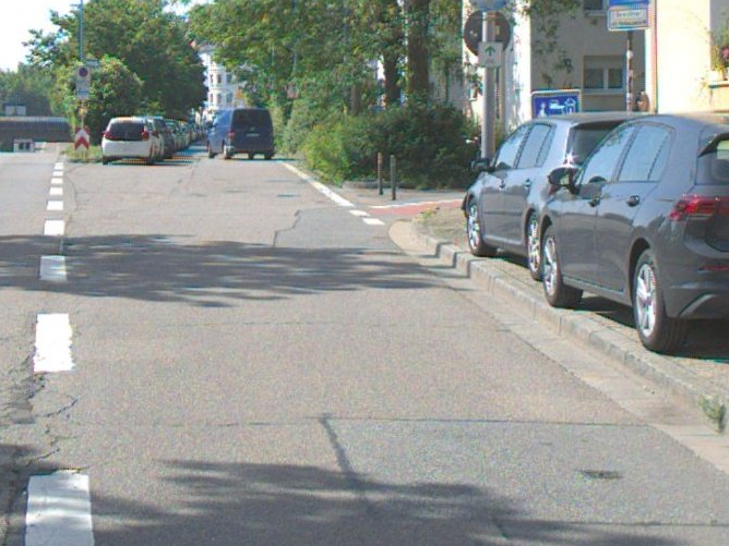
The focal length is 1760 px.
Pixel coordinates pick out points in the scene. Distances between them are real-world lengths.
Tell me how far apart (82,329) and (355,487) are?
17.9 feet

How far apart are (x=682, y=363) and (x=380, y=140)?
29.0 meters

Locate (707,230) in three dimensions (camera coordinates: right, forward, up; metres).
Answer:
(2.06, 10.79, 0.25)

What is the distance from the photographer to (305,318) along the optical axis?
13.6 m

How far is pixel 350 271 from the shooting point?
1754 cm

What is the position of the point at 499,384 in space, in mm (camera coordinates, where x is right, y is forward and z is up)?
(792, 10635, -622)

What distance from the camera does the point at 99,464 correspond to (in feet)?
26.0

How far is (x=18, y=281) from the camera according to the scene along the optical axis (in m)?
16.0

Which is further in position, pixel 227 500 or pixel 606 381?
pixel 606 381

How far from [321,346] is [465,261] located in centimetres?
693

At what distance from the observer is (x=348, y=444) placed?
8.52 metres

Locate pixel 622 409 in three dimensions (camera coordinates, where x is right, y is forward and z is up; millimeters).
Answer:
(1392, 9780, -695)

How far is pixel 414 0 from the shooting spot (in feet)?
144

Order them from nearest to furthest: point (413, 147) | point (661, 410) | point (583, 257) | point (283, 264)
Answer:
point (661, 410) → point (583, 257) → point (283, 264) → point (413, 147)

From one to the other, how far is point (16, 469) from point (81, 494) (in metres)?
0.61

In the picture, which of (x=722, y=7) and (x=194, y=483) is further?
(x=722, y=7)

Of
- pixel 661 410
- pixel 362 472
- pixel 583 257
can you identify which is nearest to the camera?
pixel 362 472

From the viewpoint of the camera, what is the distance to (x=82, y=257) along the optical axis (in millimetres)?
18812

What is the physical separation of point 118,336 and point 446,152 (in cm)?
2818

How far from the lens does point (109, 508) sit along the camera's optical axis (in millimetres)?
7149

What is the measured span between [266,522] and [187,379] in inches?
142

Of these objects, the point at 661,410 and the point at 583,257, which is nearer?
the point at 661,410

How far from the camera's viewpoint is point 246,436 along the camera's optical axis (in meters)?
8.73
